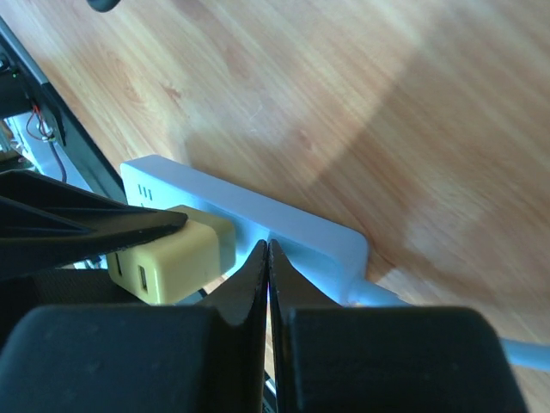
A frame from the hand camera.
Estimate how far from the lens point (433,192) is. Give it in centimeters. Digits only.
11.6
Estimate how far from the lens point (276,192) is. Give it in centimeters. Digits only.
18.4
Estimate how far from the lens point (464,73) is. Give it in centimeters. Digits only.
9.2
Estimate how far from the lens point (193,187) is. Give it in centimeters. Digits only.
17.7
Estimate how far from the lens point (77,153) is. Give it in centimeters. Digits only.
48.6
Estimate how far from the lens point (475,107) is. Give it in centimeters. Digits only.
9.4
